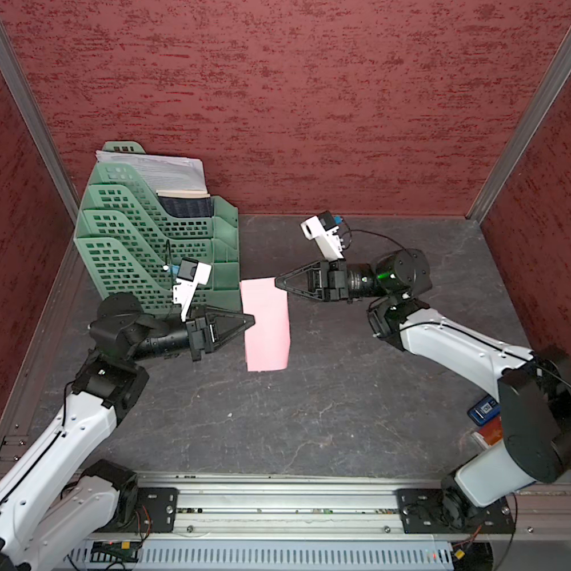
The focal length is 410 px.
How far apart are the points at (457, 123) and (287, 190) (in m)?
0.465
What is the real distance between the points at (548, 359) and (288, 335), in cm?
34.0
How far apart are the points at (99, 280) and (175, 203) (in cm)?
27.3
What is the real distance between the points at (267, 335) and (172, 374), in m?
0.361
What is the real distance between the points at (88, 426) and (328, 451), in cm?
50.6
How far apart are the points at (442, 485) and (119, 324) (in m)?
0.590
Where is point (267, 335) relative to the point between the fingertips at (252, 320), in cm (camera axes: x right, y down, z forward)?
2.4, 2.6, 1.4
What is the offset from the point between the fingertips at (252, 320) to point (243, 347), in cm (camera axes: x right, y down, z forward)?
-1.5, 4.4, 1.2
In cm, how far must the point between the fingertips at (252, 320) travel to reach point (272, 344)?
5.3
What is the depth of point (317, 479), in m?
0.809
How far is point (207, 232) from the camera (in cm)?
115.6
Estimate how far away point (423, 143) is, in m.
1.073
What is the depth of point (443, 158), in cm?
111.1
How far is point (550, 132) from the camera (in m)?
0.958
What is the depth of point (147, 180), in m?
1.005
